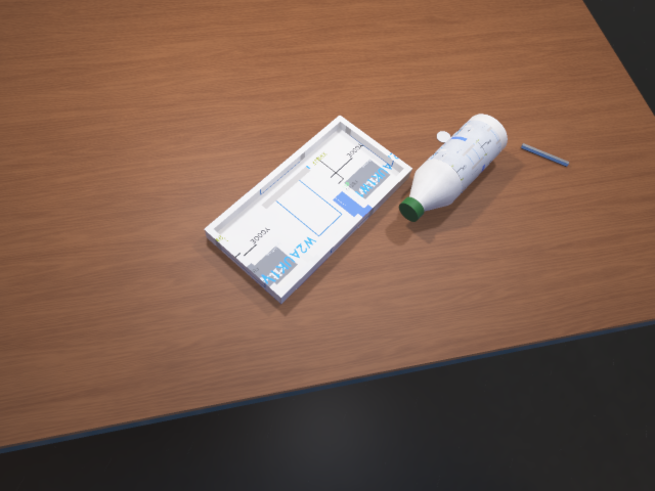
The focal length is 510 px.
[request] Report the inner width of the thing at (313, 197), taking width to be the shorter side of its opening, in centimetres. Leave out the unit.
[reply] 11.4
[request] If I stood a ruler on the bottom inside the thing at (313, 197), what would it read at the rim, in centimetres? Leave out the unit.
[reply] 1.5
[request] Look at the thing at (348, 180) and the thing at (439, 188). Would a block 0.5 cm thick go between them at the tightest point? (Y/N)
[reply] Y
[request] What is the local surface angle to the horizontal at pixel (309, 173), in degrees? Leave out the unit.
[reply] 0
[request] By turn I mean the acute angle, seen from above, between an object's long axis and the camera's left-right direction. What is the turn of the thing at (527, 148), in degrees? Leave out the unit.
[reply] 25
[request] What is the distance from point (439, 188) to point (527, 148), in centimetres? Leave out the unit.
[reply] 19.3
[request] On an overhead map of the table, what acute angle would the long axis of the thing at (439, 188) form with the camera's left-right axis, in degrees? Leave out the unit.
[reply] 48
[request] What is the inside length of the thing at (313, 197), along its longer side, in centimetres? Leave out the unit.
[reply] 23.8
